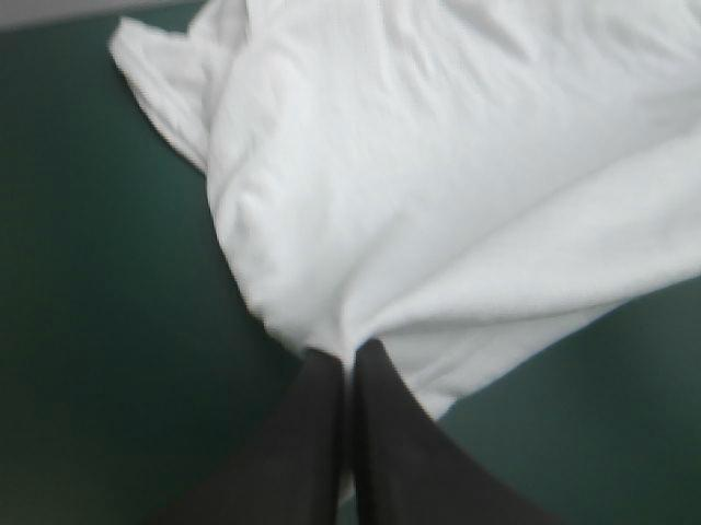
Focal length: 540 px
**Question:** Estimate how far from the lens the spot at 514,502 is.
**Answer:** Around 62mm

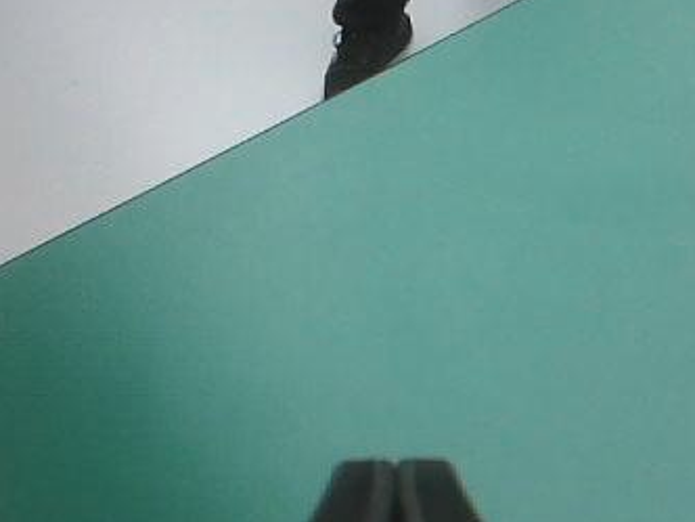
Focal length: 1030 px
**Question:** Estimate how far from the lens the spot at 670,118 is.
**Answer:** Around 670mm

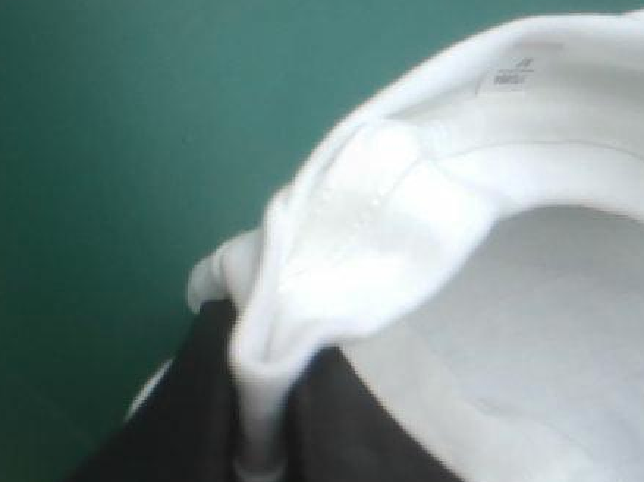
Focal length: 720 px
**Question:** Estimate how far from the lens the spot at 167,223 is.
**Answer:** Around 286mm

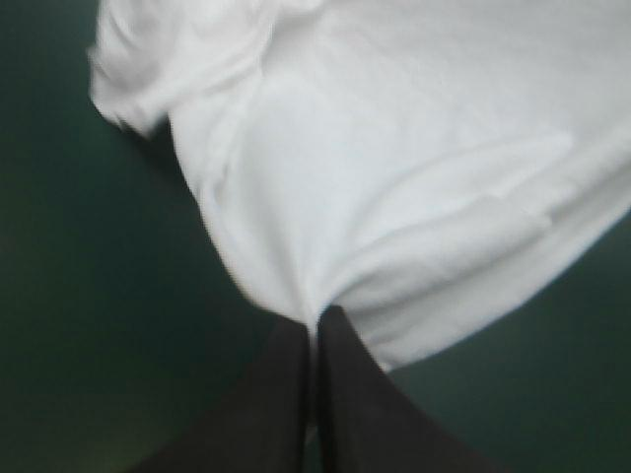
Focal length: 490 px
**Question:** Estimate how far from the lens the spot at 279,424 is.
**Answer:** Around 70mm

